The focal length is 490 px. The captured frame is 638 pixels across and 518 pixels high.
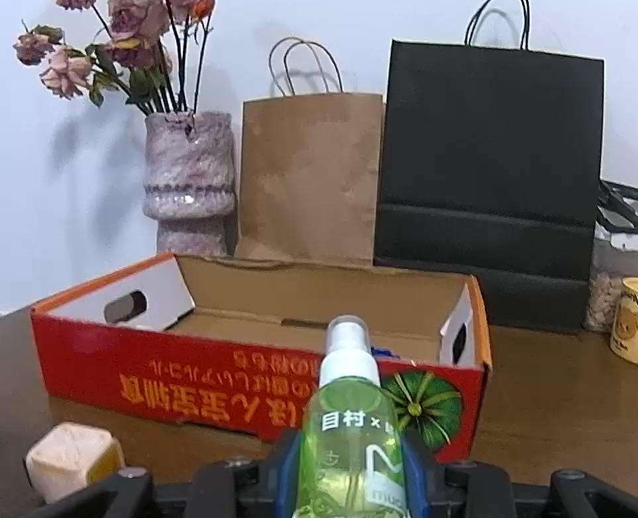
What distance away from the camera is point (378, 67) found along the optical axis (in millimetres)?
649

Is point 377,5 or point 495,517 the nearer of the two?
point 495,517

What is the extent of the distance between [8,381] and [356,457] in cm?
38.5

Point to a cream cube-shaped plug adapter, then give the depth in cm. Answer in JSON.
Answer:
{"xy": [75, 460], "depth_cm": 21.6}

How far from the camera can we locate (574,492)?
75 mm

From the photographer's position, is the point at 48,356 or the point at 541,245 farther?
the point at 541,245

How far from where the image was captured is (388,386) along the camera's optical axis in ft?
0.87

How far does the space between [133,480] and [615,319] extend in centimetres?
52.6

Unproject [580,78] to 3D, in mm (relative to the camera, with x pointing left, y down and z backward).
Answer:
(-285, -213, -471)

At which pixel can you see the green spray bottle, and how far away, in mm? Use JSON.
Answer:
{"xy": [354, 463], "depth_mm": 111}

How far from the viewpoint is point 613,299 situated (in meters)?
0.50

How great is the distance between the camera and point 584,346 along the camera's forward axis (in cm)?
48.0

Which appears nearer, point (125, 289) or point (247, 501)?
point (247, 501)

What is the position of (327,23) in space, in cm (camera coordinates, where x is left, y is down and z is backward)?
(-0.8, -34.4, -65.8)

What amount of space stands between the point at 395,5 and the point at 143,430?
61.2 centimetres

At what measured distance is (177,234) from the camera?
2.177ft

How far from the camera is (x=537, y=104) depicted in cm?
49.4

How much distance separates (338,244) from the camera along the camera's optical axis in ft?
2.06

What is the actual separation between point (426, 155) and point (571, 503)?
508mm
